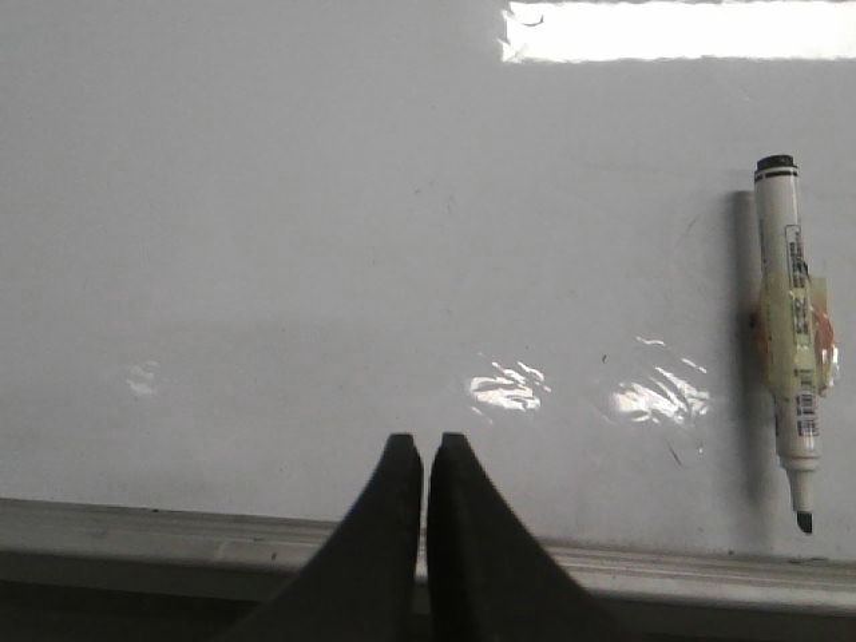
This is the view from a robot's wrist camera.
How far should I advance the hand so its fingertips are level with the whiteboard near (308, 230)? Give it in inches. 6.2
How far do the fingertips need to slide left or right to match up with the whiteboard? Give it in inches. 1.8 left
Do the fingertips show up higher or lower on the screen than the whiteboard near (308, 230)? lower
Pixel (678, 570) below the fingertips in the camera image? yes
